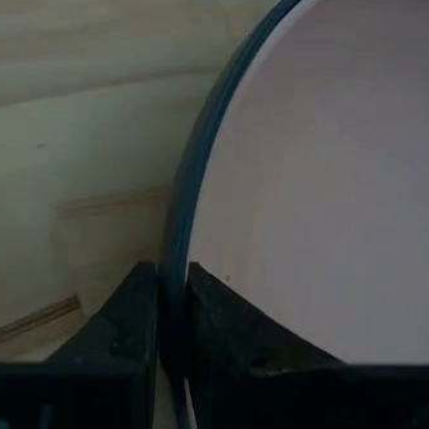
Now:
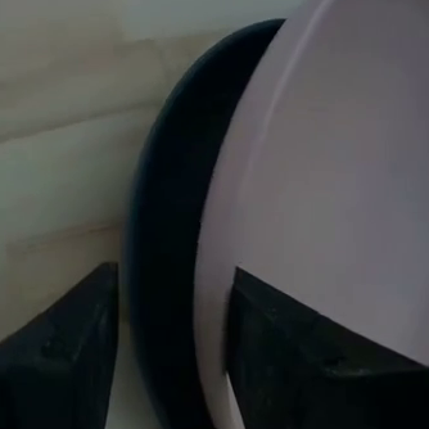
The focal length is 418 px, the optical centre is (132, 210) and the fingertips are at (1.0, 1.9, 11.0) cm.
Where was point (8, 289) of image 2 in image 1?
[50, 254]
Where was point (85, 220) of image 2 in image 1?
[132, 187]
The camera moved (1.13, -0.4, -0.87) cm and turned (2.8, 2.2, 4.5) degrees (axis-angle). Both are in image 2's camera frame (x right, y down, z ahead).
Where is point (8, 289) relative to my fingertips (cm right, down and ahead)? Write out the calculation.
In image 1: (50, 254)
Lens distortion: small
Corrected for the turn = (50, 254) rotated by (-2.8, -2.2, -4.5) degrees = (37, 282)
Parallax in x = 37 - 8 = 29 px
Pixels from centre = 37 - 132 = -95 px
Depth = (focal length * move right - pixels from centre * move ahead) / parallax = (418 * 1.13 - (-95) * (-0.87)) / 29 = (472.34 - 82.65) / 29 = 389.69 / 29 = 13.4 cm
Right of the camera = (x - centre x) * depth / focal length = (8 - 132) * 13.4 / 418 = -4.0 cm
Down from the camera = (y - centre y) * depth / focal length = (289 - 210) * 13.4 / 418 = 2.5 cm
From the fingertips = (right, down, depth) - fingertips = (-4.0, 2.5, 13.4) - (1.0, 1.9, 11.0) = (-5.0, 0.6, 2.4) cm
Would closing now pinch that exact spot? no
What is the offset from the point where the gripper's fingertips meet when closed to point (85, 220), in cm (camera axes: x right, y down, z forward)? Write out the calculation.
In image 1: (132, 187)
Lens distortion: small
Corrected for the turn = (132, 187) rotated by (-2.8, -2.2, -4.5) degrees = (115, 208)
Parallax in x = 115 - 85 = 30 px
Pixels from centre = 115 - 132 = -17 px
Depth = (focal length * move right - pixels from centre * move ahead) / parallax = (418 * 1.13 - (-17) * (-0.87)) / 30 = (472.34 - 14.79) / 30 = 457.55 / 30 = 15.3 cm
Right of the camera = (x - centre x) * depth / focal length = (85 - 132) * 15.3 / 418 = -1.7 cm
Down from the camera = (y - centre y) * depth / focal length = (220 - 210) * 15.3 / 418 = 0.4 cm
From the fingertips = (right, down, depth) - fingertips = (-1.7, 0.4, 15.3) - (1.0, 1.9, 11.0) = (-2.7, -1.5, 4.3) cm
Would closing now pinch that exact spot? no
